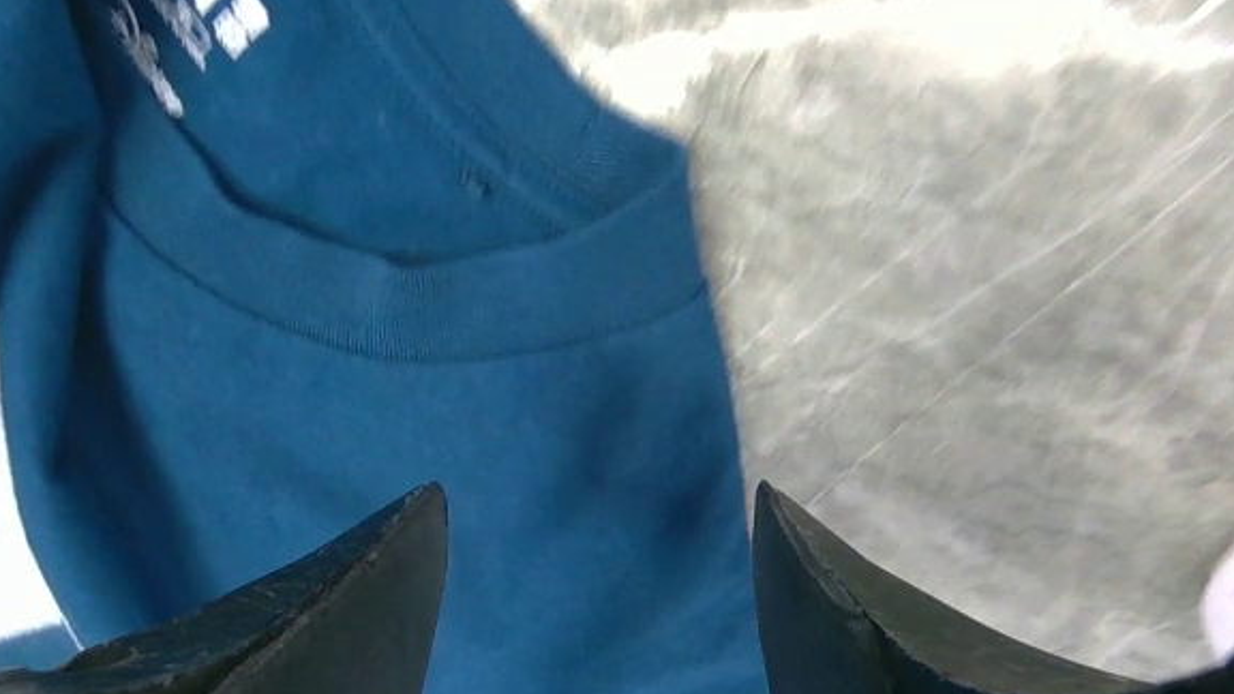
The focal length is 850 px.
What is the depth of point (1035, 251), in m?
0.174
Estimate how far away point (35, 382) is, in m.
0.172
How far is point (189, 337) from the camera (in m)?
0.178
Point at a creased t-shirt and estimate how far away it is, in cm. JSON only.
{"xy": [390, 262], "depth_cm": 17.3}
